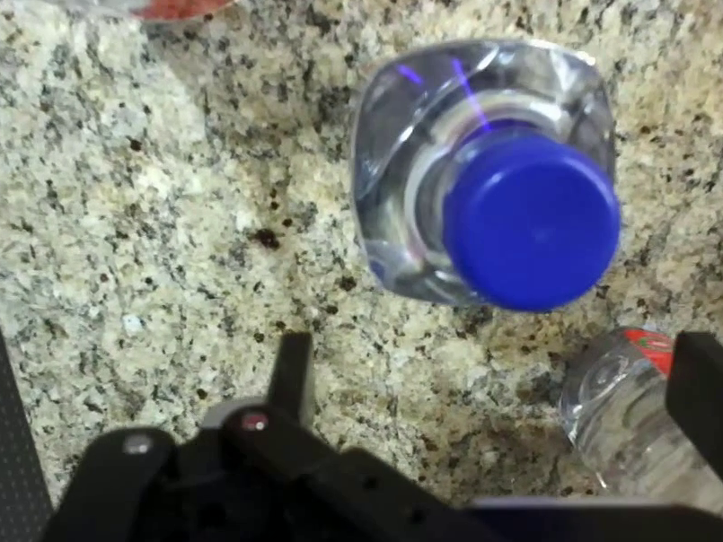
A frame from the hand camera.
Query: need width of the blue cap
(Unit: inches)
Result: roughly 1.2 in
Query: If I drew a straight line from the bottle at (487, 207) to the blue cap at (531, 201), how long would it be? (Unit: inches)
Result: Just about 0.3 in.
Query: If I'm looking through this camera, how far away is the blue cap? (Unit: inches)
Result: The blue cap sits about 4.2 in away.
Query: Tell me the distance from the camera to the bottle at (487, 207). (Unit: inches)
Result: Estimated at 4.2 in.
